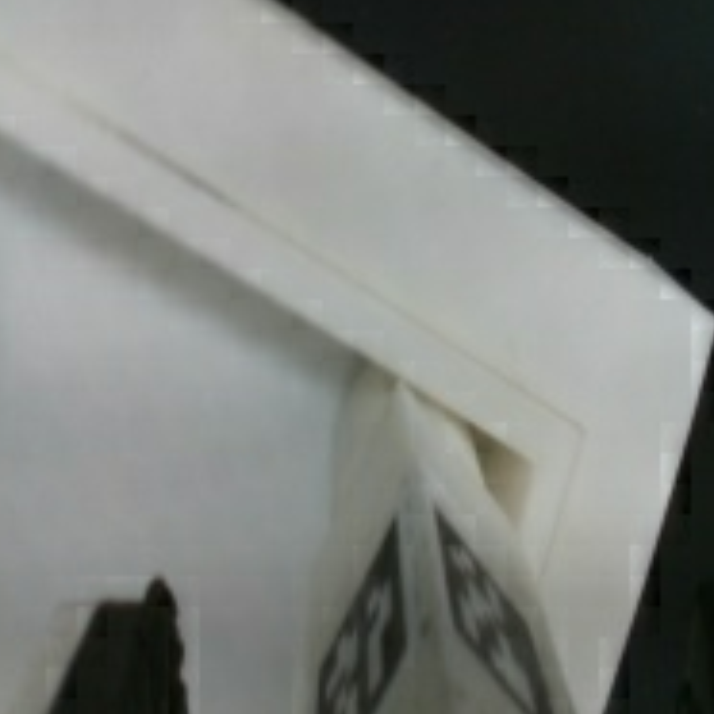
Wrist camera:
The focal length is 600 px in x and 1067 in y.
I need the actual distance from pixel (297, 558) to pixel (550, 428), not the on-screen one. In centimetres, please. 6.5 cm
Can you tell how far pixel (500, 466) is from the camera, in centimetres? 12.3 cm
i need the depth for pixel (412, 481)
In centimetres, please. 8.5 cm
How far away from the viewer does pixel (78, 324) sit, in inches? 5.5 in
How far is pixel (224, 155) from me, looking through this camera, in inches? 4.2 in
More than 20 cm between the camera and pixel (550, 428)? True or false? false
